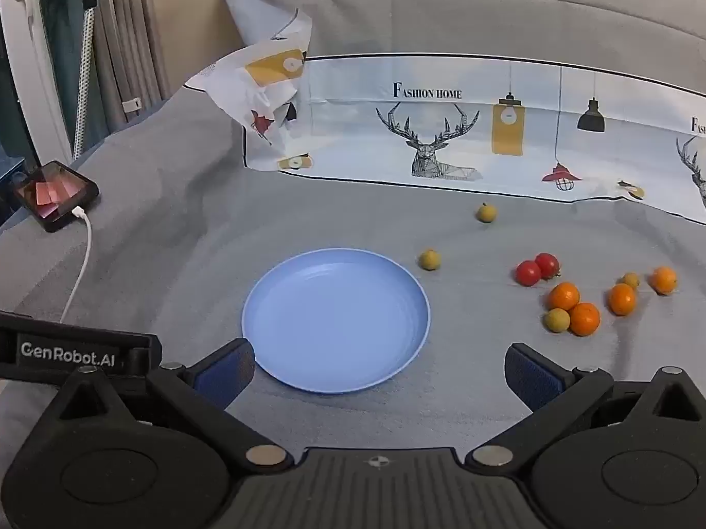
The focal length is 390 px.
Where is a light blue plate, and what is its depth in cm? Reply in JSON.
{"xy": [339, 320], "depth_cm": 40.8}
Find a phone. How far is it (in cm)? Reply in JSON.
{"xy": [53, 190], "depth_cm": 31.5}
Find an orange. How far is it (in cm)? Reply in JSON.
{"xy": [585, 317], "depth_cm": 37.8}
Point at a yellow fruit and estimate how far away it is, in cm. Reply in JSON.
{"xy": [557, 320], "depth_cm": 38.7}
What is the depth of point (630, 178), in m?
0.614
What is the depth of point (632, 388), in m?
0.077
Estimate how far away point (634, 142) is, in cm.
60.5
